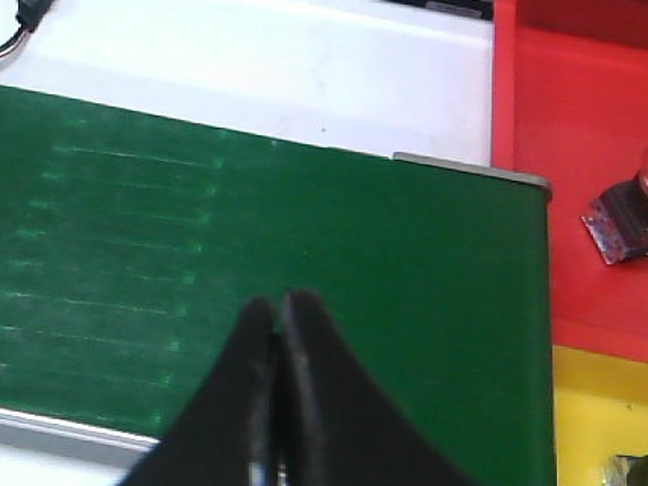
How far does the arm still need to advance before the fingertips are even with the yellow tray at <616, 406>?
8 inches
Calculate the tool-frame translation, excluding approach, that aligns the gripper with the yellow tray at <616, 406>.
7 inches to the right / 7 inches down
